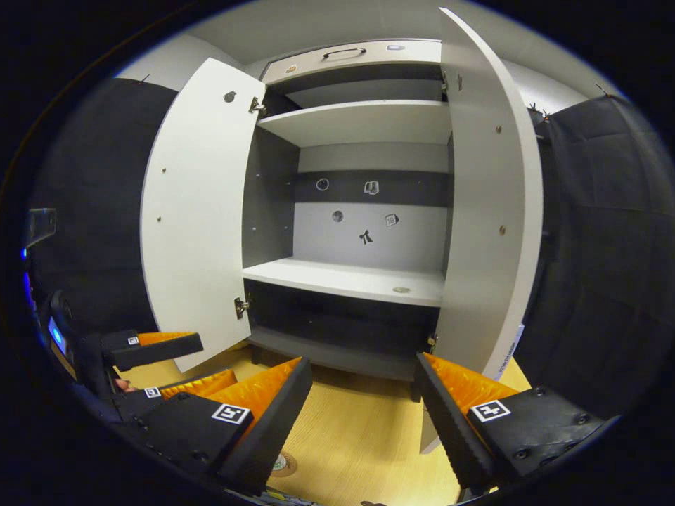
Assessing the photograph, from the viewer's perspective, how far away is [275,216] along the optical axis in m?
0.658

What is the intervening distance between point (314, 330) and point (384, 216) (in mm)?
446

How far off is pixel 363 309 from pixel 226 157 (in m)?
0.648

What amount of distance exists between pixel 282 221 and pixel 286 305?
330 mm

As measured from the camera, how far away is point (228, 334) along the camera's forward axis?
1.593 ft

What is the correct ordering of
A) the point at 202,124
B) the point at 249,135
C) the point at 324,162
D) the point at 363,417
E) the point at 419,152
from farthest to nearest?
the point at 324,162 → the point at 419,152 → the point at 249,135 → the point at 363,417 → the point at 202,124

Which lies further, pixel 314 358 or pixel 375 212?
pixel 375 212

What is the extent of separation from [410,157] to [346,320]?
24.67 inches

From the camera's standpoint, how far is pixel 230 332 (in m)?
0.493

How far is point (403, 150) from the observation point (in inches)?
23.63

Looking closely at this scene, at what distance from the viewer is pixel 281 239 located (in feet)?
2.303

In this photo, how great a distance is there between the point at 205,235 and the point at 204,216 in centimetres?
4.4

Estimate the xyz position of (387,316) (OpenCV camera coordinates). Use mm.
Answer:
(164, 239, 701)

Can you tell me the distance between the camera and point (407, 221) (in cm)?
62.8

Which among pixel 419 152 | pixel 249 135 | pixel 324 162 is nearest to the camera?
pixel 249 135

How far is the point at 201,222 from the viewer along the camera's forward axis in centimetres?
39.3

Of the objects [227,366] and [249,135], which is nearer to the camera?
[249,135]

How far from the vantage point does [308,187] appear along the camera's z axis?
0.723 metres

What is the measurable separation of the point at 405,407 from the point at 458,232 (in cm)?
50.5

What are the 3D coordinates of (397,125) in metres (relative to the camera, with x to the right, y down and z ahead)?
(0.146, -0.378, 0.478)

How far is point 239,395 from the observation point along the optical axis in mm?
85

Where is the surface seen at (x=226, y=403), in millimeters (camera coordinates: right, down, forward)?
(-57, 81, 74)
